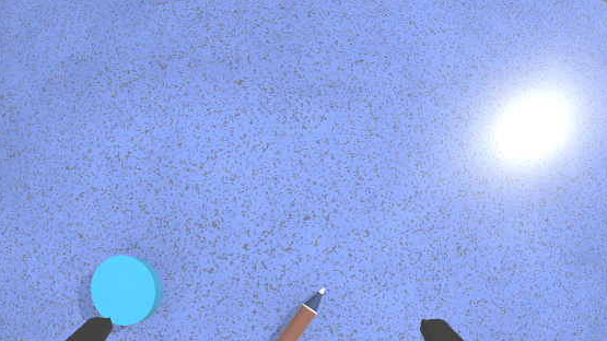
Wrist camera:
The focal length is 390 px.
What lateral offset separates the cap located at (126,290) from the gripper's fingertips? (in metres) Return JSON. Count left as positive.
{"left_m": 0.068}

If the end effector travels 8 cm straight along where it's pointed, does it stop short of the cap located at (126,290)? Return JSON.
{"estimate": false}

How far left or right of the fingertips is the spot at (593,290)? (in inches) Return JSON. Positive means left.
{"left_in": -8.1}

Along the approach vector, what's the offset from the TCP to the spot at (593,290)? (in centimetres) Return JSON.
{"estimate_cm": 7.2}

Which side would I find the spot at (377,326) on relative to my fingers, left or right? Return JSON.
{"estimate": "right"}

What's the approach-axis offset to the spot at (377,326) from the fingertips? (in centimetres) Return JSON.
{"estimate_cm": 6.0}

